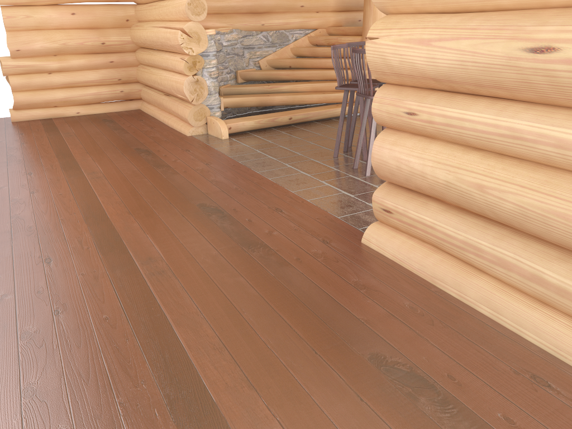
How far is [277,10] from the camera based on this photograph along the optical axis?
889cm

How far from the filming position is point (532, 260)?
8.62 feet

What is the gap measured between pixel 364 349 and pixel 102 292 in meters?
1.73

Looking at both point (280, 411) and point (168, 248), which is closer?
point (280, 411)

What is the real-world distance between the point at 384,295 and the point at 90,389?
174 cm

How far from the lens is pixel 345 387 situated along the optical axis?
2326 millimetres

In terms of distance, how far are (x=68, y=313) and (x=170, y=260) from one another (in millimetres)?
828

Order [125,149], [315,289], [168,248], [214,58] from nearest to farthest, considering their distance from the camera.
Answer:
[315,289] → [168,248] → [125,149] → [214,58]

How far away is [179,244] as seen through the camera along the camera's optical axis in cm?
387

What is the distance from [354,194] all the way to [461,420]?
295 centimetres

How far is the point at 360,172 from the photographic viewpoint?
5.52 meters

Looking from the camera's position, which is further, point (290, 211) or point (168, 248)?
point (290, 211)

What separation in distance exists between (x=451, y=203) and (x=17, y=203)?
408 cm

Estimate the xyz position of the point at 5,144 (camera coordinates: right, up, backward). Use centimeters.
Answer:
(-418, 104, -737)

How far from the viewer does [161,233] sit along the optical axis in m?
4.10

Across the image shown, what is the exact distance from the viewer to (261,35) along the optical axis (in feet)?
29.5

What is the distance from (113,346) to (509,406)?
1986 mm

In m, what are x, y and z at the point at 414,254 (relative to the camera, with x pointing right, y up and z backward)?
(0.87, -0.28, -3.38)

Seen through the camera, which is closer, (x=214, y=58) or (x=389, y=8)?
(x=389, y=8)

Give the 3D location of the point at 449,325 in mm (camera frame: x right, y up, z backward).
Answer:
(914, -620, -2770)

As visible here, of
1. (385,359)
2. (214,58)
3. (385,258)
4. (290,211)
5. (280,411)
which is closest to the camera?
(280,411)

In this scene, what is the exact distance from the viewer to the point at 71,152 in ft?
22.2

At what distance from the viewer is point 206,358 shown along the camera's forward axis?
2.55 metres
